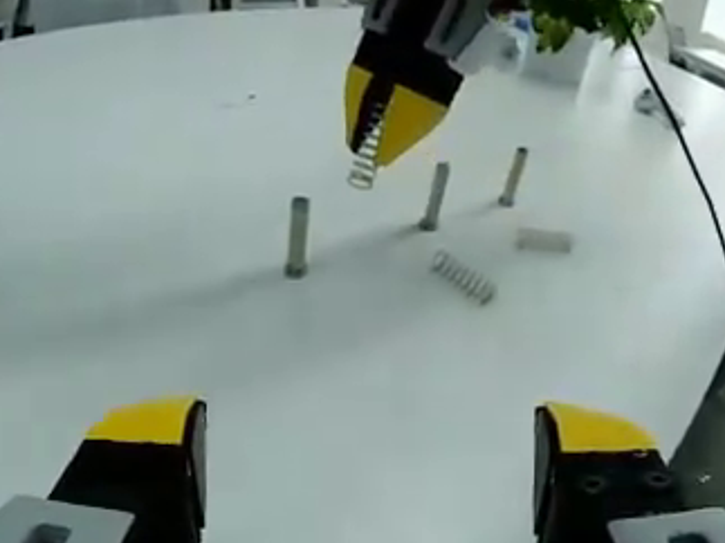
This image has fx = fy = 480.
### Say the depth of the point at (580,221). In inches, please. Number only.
17.3

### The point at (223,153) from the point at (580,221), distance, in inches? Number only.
14.4

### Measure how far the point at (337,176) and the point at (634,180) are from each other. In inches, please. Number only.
15.4

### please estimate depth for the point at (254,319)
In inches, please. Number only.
11.6

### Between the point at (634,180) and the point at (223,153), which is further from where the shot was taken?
point at (634,180)

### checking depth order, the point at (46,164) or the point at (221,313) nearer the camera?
point at (221,313)

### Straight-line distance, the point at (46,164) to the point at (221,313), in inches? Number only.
10.9

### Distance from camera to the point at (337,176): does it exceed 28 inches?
No.

